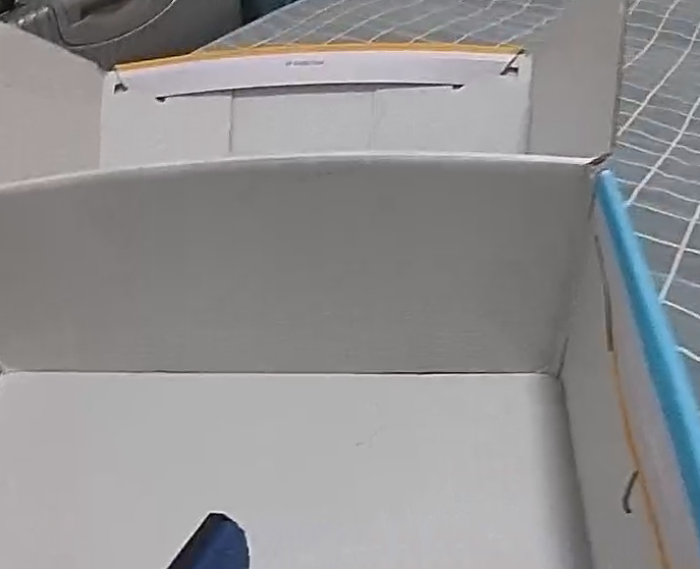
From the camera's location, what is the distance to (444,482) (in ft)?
0.86

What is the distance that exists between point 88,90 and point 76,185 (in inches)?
10.05

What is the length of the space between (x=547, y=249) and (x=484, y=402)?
8.4cm

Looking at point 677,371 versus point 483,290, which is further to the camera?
point 483,290

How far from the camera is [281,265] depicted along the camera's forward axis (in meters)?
0.28

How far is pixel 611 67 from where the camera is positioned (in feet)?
0.76

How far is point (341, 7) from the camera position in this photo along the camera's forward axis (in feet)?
2.90

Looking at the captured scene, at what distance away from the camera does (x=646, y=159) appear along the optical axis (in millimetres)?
492

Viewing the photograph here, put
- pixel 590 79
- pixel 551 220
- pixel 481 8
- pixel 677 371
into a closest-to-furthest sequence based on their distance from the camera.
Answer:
pixel 677 371 < pixel 551 220 < pixel 590 79 < pixel 481 8

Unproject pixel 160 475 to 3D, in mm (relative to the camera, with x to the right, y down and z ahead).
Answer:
(-93, 87, 280)

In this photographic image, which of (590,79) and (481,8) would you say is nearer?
(590,79)

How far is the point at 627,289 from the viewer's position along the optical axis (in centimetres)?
18.2

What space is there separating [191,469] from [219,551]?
0.19 metres

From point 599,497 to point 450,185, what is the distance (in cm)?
13.3

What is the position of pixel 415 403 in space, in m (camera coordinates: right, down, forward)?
(0.031, 0.057, 0.296)

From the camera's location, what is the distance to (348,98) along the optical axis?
0.47 metres

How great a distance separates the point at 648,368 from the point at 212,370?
0.23 m

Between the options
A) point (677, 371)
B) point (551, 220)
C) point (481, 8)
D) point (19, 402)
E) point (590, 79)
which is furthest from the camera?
point (481, 8)

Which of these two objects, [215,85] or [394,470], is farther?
[215,85]

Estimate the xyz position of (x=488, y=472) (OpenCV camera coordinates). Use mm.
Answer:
(60, 82, 262)

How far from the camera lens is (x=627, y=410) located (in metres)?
0.18

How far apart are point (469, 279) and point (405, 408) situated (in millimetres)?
71

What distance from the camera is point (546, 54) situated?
0.40 metres
